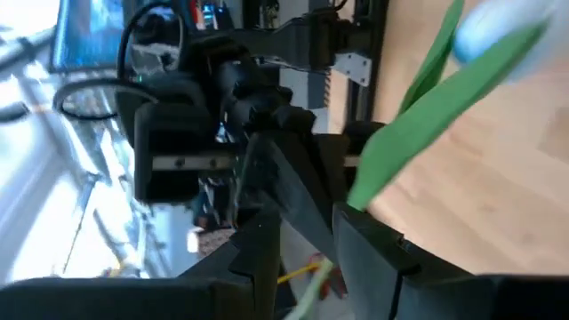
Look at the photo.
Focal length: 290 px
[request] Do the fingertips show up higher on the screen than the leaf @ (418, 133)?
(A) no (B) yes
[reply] (A)
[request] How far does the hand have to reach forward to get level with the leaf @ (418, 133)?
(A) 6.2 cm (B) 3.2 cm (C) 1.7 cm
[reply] (C)
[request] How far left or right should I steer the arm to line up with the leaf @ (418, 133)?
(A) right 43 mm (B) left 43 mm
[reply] (A)
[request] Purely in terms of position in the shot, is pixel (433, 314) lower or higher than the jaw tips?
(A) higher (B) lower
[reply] (B)
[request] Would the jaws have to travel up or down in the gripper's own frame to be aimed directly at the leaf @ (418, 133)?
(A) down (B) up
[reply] (B)
